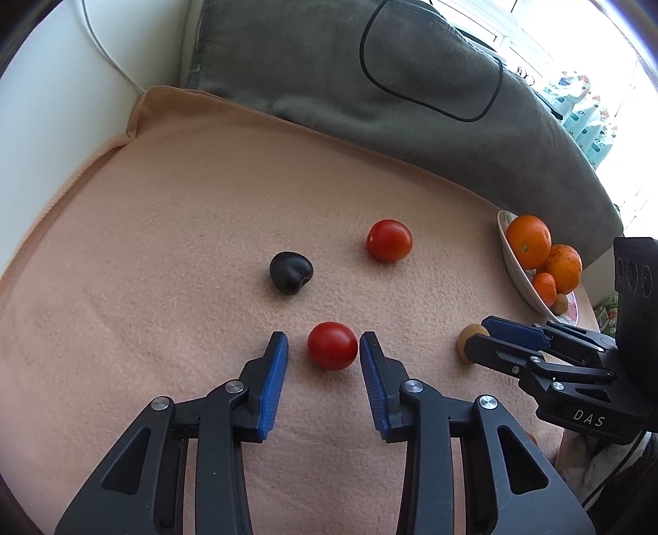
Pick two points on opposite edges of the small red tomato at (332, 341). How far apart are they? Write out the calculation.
Actual span ≈ 2.4 cm
Edges: (332, 322), (332, 371)
Span in pixels = 371 - 322 = 49 px
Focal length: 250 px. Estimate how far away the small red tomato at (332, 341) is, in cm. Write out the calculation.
Depth = focal length * actual span / span in pixels = 250 * 2.4 / 49 = 12.2 cm
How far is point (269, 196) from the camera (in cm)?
18.2
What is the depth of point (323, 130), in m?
0.246
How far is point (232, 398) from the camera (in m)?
0.071
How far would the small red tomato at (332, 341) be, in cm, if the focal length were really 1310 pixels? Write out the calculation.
Depth = focal length * actual span / span in pixels = 1310 * 2.4 / 49 = 64.2 cm
